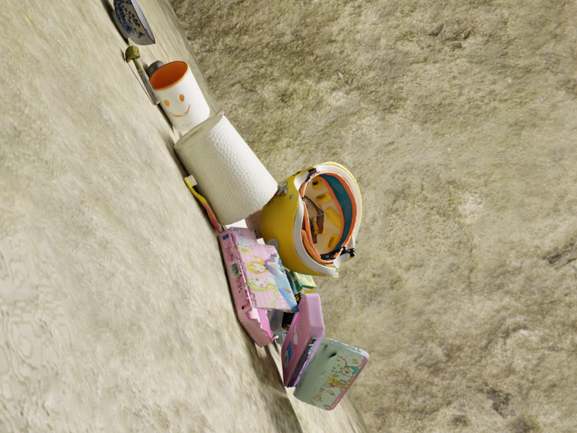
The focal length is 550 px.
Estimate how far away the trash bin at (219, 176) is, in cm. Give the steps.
Opposite edges: (197, 124), (254, 212)
Real size parallel to the image plane ≈ 18.8 cm
Size in pixels = √((254 − 197)² + (212 − 124)²) = 105 px
Distance from the camera = focal length × real size ÷ size in pixels = 550 × 18.8 ÷ 105 = 98.5 cm
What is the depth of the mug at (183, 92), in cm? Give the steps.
Opposite edges: (162, 65), (196, 125)
Real size parallel to the image plane ≈ 13.0 cm
Size in pixels = √((196 − 162)² + (125 − 65)²) = 69 px
Distance from the camera = focal length × real size ÷ size in pixels = 550 × 13.0 ÷ 69 = 103.6 cm
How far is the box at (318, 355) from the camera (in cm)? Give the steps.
Opposite edges: (304, 294), (329, 410)
Real size parallel to the image plane ≈ 18.4 cm
Size in pixels = √((329 − 304)² + (410 − 294)²) = 119 px
Distance from the camera = focal length × real size ÷ size in pixels = 550 × 18.4 ÷ 119 = 85.0 cm
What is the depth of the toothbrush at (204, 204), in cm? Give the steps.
Opposite edges: (186, 176), (221, 232)
Real size parallel to the image plane ≈ 11.3 cm
Size in pixels = √((221 − 186)² + (232 − 176)²) = 66 px
Distance from the camera = focal length × real size ÷ size in pixels = 550 × 11.3 ÷ 66 = 94.2 cm
